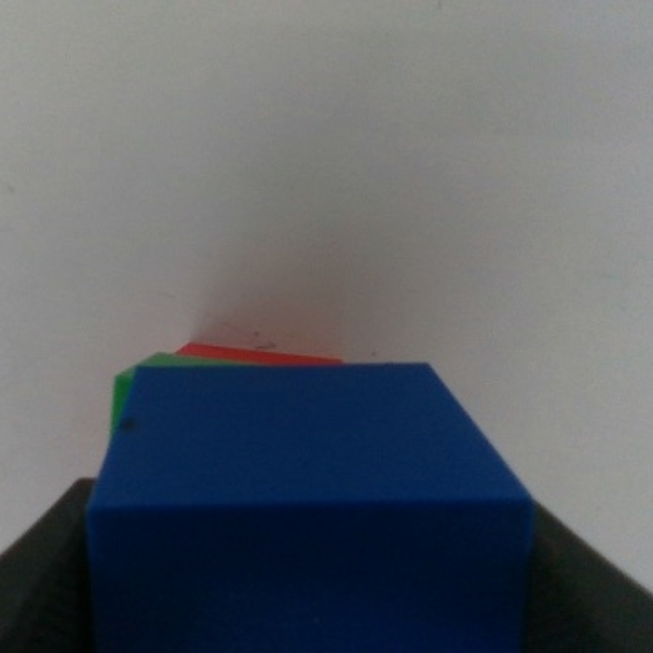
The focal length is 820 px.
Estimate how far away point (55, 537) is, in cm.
9.8
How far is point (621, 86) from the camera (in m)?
0.241
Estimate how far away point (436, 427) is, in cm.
11.9
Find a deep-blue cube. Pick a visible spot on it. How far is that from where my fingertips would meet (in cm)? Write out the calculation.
Where the fingertips would meet: pixel (297, 544), depth ≈ 11.9 cm
Deep-blue cube: pixel (311, 514), depth ≈ 9.7 cm
Ahead = object depth − fingertip depth = 9.7 − 11.9 = -2.2 cm
Right of the fingertips ≈ 0.0 cm
Down from the fingertips ≈ -0.9 cm
Straight-line distance = √(ahead² + right² + down²) = √((-2.2)² + 0.0² + (-0.9)²) = 2.4 cm
